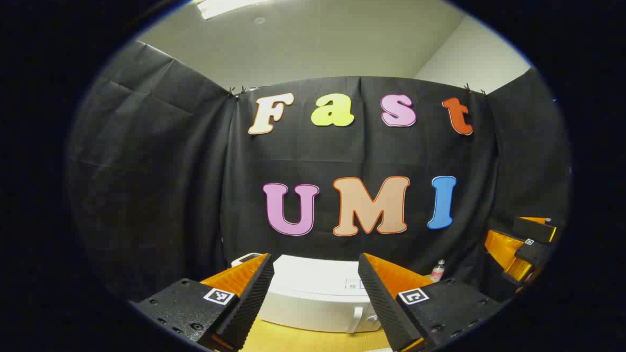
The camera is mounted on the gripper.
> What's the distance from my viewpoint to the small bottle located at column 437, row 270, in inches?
18.6 inches
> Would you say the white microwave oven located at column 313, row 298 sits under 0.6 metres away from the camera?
yes
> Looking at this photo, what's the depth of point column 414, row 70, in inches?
45.1 inches
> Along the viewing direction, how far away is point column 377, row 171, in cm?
72.0 centimetres
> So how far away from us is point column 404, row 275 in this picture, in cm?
8.8 centimetres
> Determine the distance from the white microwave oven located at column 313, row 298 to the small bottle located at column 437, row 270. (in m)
0.567 metres
